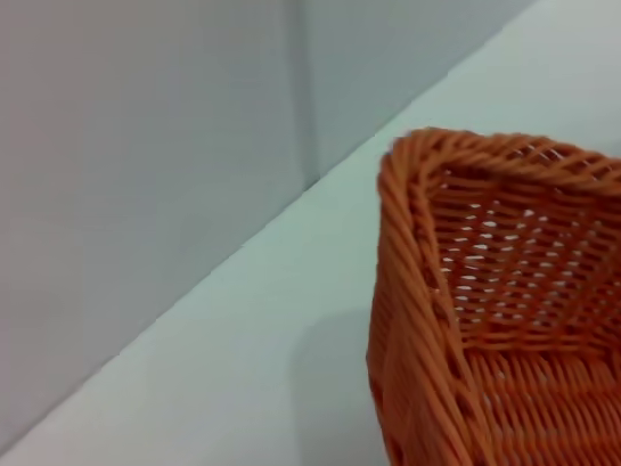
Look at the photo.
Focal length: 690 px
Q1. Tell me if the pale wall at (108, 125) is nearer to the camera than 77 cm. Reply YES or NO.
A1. YES

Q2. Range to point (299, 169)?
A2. 44.2 cm

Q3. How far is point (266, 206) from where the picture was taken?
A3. 43.1 cm

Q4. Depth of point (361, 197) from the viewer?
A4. 45.7 cm

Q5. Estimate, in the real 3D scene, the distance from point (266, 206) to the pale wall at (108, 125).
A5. 13.7 cm

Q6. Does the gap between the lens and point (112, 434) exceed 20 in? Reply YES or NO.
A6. NO

